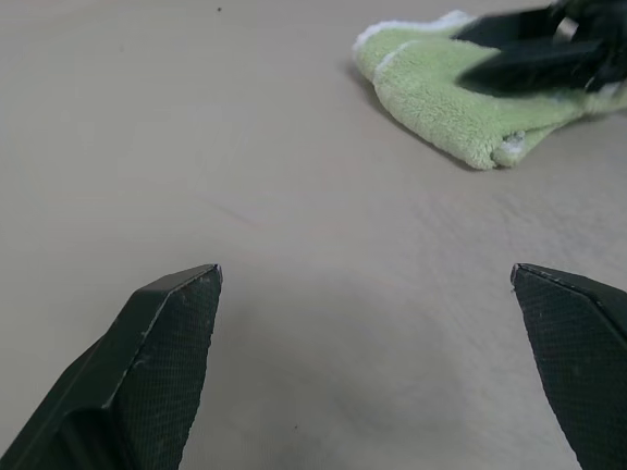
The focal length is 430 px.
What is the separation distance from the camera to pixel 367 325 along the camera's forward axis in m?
0.158

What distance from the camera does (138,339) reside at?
65 millimetres

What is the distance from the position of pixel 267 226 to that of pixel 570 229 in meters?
0.148

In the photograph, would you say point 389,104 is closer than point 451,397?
No

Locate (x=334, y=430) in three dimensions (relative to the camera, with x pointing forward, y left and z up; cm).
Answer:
(13.1, -0.7, -6.1)

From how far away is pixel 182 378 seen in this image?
0.078 metres

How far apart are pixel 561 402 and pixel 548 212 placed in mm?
157

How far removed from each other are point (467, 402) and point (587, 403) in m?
0.075

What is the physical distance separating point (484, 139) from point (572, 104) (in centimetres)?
6.8

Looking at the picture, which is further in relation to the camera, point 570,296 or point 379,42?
point 379,42

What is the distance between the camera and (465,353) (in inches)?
6.06

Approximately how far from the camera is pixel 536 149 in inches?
9.87

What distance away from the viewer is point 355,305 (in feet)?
0.538

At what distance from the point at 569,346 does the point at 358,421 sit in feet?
0.251

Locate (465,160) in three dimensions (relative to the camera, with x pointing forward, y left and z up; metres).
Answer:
(0.228, -0.081, 0.040)

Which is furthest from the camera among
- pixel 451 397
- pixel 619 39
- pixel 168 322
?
pixel 619 39

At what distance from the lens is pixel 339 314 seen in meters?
0.160

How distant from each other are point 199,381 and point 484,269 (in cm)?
13.9

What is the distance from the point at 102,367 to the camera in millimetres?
62

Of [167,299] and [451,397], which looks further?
[451,397]

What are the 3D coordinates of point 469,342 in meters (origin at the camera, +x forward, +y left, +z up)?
(0.157, -0.058, -0.040)

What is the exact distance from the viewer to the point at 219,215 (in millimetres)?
193

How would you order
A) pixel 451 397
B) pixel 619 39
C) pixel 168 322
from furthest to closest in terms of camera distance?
1. pixel 619 39
2. pixel 451 397
3. pixel 168 322
